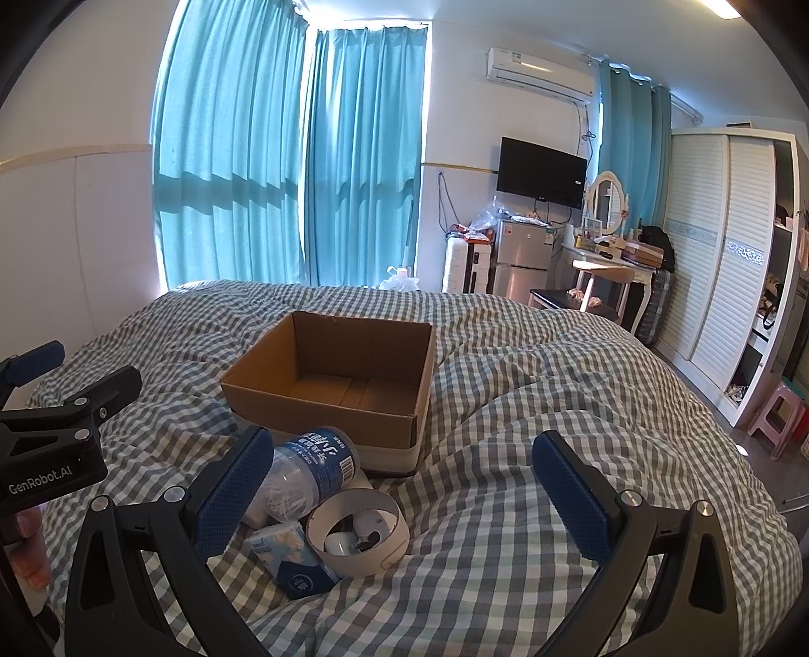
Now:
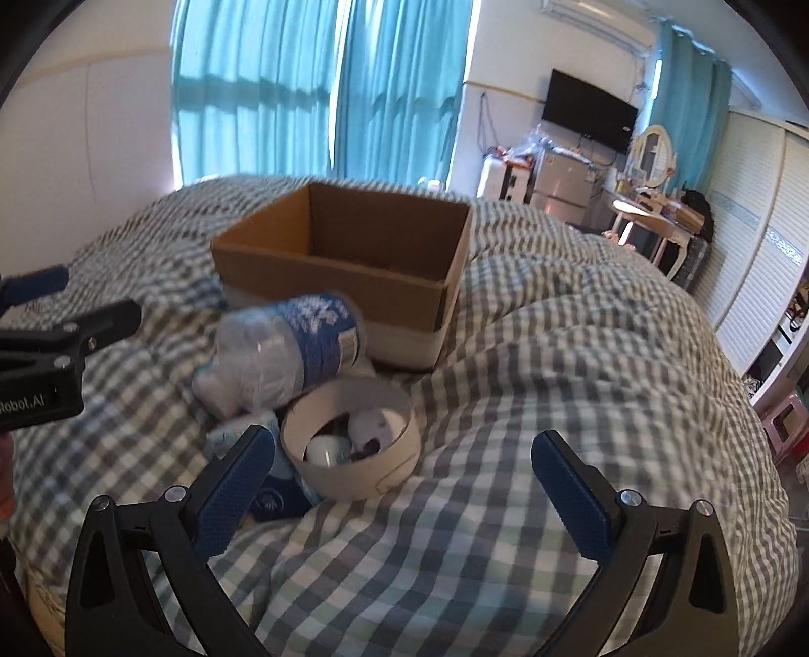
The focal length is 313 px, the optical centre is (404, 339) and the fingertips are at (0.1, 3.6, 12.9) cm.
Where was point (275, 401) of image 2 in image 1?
[300, 514]
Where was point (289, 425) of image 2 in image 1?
[311, 528]
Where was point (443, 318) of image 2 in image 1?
[416, 435]
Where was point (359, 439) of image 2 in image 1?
[363, 533]
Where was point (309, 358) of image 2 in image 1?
[321, 482]
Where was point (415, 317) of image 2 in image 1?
[394, 439]
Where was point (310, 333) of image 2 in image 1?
[319, 464]
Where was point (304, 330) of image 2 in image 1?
[315, 463]
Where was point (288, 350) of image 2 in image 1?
[305, 477]
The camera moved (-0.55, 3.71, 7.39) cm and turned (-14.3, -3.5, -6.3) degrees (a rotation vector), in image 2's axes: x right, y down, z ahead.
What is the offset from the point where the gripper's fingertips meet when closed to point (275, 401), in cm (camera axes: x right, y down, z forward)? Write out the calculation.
In image 1: (300, 514)
Lens distortion: too large to triangulate
Depth ≈ 17.6 cm
Right of the camera ≈ -7.8 cm
Down from the camera ≈ 3.8 cm
From the fingertips = (right, down, depth) − fingertips = (-7.8, 3.8, 17.6) − (0.1, 3.6, 12.9) = (-7.9, 0.2, 4.7) cm
Between the fingers? no
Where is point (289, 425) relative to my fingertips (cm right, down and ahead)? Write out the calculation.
In image 1: (311, 528)
Lens distortion: too large to triangulate
Depth ≈ 18.4 cm
Right of the camera ≈ -7.3 cm
Down from the camera ≈ 5.5 cm
From the fingertips = (right, down, depth) − fingertips = (-7.3, 5.5, 18.4) − (0.1, 3.6, 12.9) = (-7.4, 1.9, 5.5) cm
Between the fingers? no
